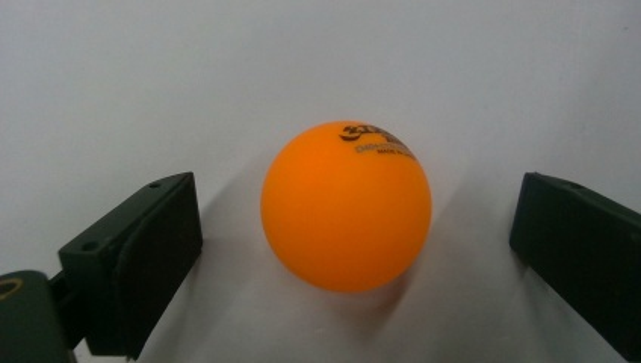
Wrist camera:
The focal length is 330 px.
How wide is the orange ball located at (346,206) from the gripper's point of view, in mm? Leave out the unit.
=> 38
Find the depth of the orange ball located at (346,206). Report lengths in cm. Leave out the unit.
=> 6
